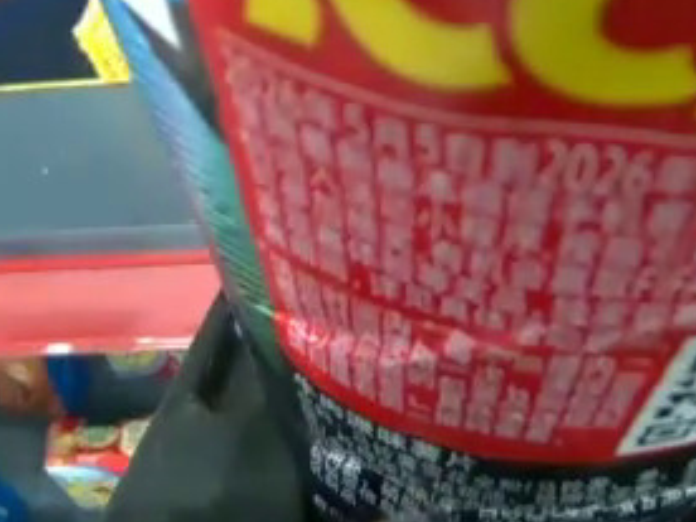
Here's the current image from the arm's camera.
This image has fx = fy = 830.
please estimate depth for pixel (69, 155)
[cm]
Answer:
~32.9 centimeters.
Depth of pixel (16, 435) from the viewer? [cm]
Answer:
~66.3 centimeters.
Now find how far pixel (127, 124) is from pixel (69, 155). [cm]
Answer:
~2.5 centimeters.
How far is pixel (127, 124) from me, looking through this camera? [cm]
Answer:
~33.6 centimeters.
Say the depth of pixel (6, 18). [cm]
Answer:
~33.5 centimeters.
